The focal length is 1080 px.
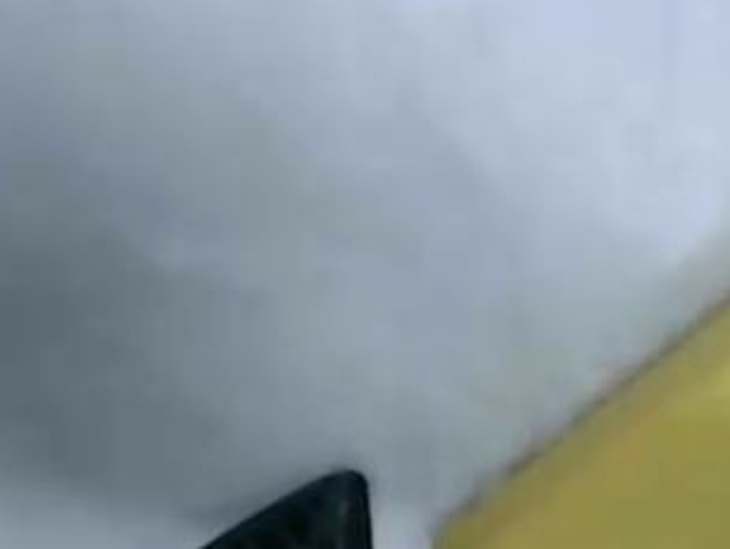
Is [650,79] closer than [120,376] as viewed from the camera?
Yes

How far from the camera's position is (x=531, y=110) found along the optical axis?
0.106 metres

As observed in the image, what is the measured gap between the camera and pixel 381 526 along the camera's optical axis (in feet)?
0.431

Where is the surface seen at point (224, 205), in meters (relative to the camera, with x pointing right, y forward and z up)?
(-0.015, 0.114, 0.007)

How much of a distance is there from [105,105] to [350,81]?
0.025 meters

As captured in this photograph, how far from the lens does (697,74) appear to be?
103 mm

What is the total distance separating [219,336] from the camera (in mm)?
121

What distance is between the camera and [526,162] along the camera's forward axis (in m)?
0.109

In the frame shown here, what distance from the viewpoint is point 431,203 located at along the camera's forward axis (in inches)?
4.39

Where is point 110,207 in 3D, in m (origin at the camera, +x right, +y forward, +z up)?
(-0.027, 0.115, 0.007)

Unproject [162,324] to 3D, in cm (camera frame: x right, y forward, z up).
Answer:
(-2.2, 12.1, -0.6)

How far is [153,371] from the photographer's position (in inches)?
4.88

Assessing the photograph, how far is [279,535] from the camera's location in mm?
113

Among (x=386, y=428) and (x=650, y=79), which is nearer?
(x=650, y=79)

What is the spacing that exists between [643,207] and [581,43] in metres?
0.018

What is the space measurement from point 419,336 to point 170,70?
38 millimetres

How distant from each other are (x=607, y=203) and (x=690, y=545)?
0.042 metres

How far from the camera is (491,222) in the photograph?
11.2 centimetres

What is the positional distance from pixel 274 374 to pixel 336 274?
0.049ft

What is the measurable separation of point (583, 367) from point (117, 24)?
0.060m
